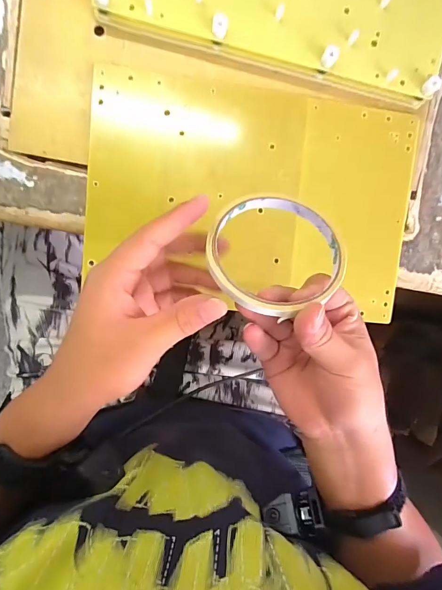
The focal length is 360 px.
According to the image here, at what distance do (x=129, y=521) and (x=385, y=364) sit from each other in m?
0.94

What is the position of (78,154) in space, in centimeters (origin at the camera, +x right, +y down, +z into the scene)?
(-12.6, -12.1, 32.2)

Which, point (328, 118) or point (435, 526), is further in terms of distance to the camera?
point (435, 526)

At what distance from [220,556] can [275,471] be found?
19.7cm

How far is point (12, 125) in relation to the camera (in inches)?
12.32

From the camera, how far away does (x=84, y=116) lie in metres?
0.32

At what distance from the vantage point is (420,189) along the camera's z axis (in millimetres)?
360

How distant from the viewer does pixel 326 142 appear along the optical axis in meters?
0.34

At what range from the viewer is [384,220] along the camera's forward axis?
13.99 inches

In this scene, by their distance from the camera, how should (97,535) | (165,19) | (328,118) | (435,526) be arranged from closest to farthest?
(97,535), (165,19), (328,118), (435,526)

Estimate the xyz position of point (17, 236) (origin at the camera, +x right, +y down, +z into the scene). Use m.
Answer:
(-0.252, -0.070, 0.442)

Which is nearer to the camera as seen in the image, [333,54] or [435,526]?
[333,54]

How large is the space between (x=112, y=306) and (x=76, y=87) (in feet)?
0.74

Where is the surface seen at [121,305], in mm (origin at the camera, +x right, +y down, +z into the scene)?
(-58, 7, 206)

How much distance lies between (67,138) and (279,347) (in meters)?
0.25

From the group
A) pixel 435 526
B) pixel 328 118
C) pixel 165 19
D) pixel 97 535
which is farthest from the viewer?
pixel 435 526

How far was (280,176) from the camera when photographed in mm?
340

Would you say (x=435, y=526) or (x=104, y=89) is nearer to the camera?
(x=104, y=89)

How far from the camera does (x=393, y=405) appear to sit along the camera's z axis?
100.1 cm

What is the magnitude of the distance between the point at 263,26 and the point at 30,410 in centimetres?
35.1

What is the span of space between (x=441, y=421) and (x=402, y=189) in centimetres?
76.5

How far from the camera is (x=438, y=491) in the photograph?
2.821 ft

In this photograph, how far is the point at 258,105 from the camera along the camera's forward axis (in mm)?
336
